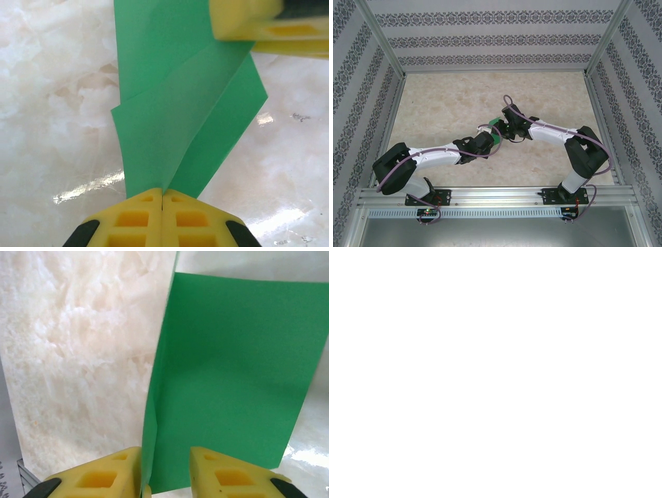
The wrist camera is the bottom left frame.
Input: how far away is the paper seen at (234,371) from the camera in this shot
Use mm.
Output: I'd say 136 millimeters.
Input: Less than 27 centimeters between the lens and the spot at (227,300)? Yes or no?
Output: yes
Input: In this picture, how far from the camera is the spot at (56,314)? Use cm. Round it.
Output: Approximately 28 centimeters.
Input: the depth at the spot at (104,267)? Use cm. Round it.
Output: Maybe 20 centimeters.
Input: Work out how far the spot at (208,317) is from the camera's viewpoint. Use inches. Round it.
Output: Looks like 6 inches.
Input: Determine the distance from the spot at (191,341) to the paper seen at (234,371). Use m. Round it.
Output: Close to 0.04 meters.
